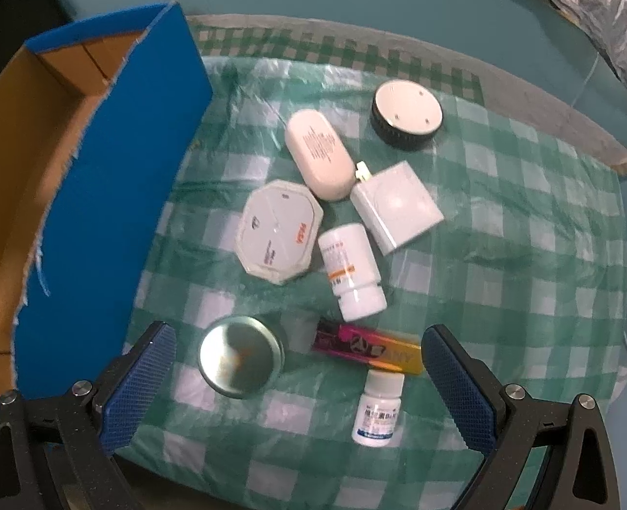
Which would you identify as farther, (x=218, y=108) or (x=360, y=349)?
(x=218, y=108)

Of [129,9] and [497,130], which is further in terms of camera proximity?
[497,130]

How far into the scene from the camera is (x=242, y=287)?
0.207 metres

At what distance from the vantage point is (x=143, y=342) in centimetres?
8.7

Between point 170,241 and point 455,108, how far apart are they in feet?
0.926

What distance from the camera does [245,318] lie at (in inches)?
5.65

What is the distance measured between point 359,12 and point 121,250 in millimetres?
777

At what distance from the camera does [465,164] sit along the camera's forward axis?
0.231 meters

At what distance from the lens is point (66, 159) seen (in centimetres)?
22.6

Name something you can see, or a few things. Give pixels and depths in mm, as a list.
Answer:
- tin (241, 357): 138 mm

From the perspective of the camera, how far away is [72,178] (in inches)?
4.30

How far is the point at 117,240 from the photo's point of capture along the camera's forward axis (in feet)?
0.535

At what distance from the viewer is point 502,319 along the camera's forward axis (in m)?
0.204

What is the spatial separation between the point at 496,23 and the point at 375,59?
34.9 cm

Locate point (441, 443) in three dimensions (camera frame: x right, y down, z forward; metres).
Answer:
(0.100, 0.145, 0.183)

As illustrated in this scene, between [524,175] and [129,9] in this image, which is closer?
[129,9]

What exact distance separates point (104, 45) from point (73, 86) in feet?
0.386

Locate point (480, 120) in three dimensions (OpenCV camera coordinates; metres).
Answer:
(0.167, -0.129, 0.242)
